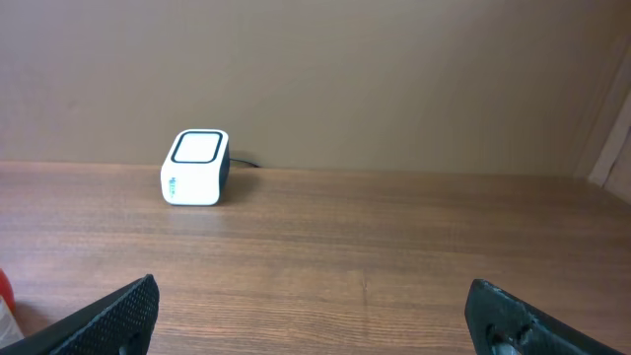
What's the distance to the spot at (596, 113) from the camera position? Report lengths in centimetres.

59.7

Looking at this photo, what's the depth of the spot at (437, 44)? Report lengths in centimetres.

55.2

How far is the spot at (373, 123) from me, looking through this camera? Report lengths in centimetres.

61.1

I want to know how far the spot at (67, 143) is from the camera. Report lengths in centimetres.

63.3

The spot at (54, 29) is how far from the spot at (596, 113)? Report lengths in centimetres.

99.1

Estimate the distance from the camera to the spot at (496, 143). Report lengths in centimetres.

62.4

